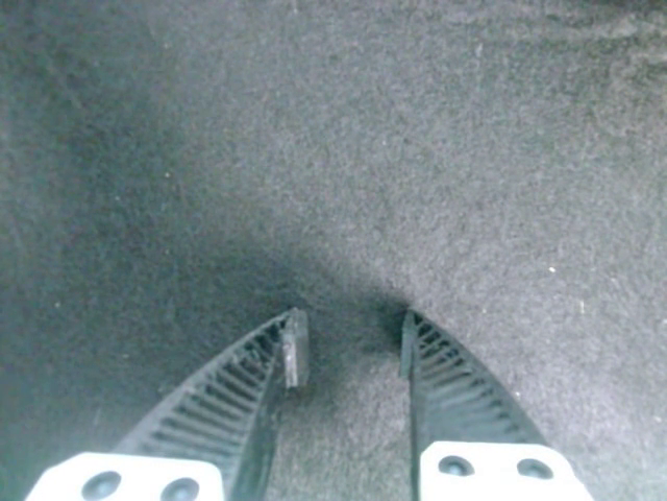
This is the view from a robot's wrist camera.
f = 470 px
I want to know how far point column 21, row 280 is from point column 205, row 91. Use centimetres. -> My estimate is 6.8 centimetres.
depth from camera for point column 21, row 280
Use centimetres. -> Roughly 12.2 centimetres from the viewpoint.
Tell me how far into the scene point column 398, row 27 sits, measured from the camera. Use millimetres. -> 127 millimetres or so.
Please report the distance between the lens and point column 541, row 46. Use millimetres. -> Roughly 129 millimetres.
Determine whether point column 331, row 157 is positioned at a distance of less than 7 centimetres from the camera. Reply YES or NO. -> NO
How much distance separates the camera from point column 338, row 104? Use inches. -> The depth is 5.0 inches.
